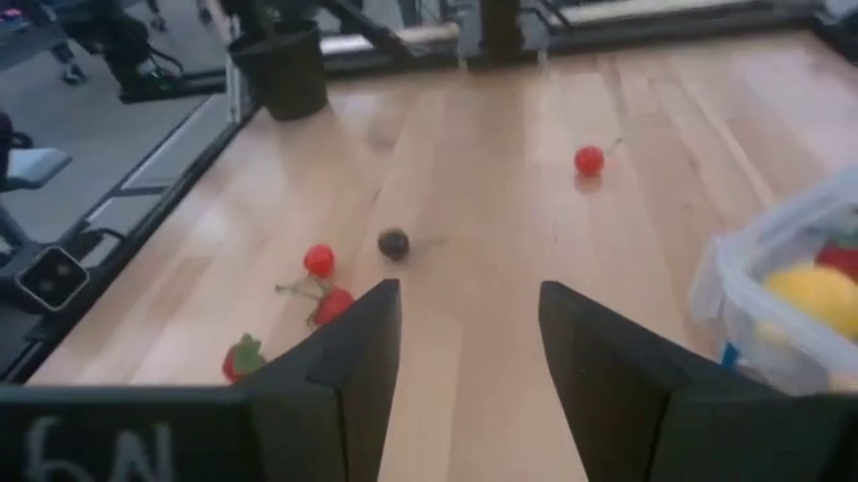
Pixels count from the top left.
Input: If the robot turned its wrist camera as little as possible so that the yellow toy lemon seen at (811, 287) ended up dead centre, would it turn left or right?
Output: Right
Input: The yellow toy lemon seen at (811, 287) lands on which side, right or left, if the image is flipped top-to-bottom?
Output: Right
